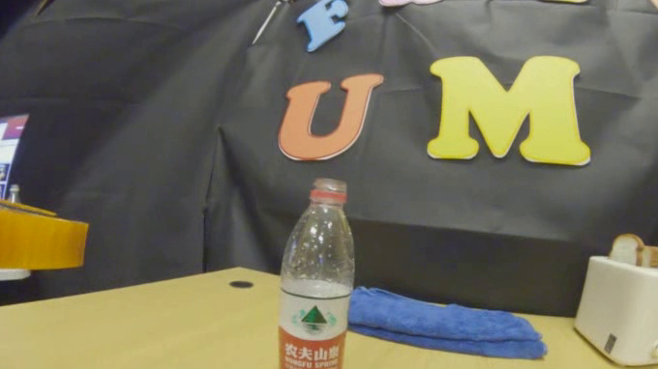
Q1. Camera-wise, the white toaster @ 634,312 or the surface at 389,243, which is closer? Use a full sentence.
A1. Weighing the white toaster @ 634,312 against the surface at 389,243 for camera distance, the nearer is the white toaster @ 634,312.

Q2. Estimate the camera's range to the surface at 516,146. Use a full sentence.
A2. The depth at the surface at 516,146 is 0.563 m.

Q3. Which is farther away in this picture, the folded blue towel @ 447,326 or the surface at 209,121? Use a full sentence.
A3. Comparing the folded blue towel @ 447,326 with the surface at 209,121, the object at greater depth is the surface at 209,121.

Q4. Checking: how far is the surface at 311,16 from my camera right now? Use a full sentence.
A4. The estimated depth of the surface at 311,16 from the camera is 1.136 m.

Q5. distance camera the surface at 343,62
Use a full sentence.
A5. The z-distance from the camera to the surface at 343,62 is 0.931 m.

